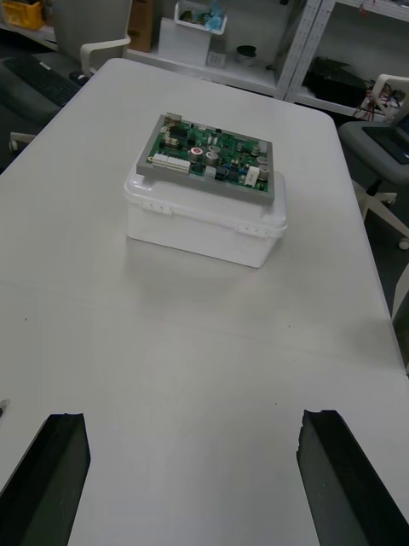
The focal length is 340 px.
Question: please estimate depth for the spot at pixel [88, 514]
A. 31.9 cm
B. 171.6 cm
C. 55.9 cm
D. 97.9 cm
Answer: A.

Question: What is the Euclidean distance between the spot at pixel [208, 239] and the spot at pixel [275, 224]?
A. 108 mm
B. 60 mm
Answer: A.

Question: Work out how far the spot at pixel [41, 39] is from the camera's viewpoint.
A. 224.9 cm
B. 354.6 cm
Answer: A.

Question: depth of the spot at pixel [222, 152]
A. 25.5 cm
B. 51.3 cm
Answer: B.

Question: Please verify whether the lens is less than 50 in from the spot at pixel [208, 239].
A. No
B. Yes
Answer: B.

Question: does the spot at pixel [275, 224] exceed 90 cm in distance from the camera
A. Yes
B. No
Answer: B.

